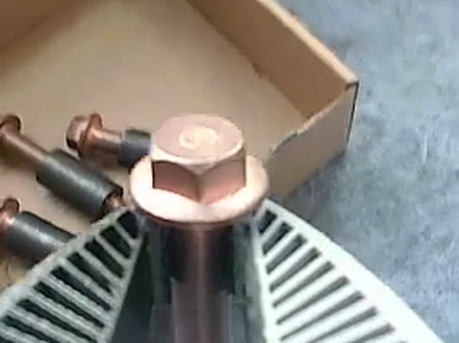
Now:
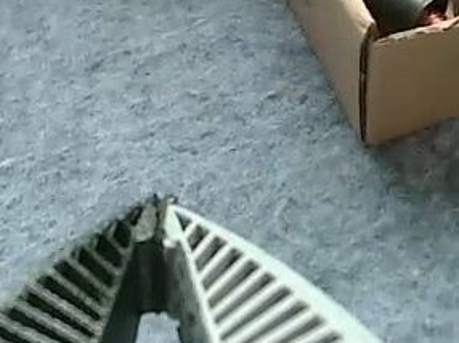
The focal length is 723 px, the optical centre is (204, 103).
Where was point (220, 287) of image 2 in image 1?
on the gripper
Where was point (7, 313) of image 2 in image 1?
on the gripper
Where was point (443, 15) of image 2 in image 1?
hidden
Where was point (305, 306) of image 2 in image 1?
on the gripper
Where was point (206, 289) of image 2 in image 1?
on the gripper
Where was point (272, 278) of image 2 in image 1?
on the gripper
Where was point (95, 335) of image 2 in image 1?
on the gripper
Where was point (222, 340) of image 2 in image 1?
on the gripper
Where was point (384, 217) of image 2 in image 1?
out of view
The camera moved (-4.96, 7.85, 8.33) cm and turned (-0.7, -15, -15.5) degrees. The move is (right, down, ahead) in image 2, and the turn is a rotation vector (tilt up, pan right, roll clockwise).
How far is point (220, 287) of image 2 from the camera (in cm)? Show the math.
Same point in image 1: it moves with the camera, so can't triangulate
Depth by eye: about 10.5 cm
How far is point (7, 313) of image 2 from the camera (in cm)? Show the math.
Same point in image 1: it moves with the camera, so can't triangulate
Depth by eye: about 9.7 cm
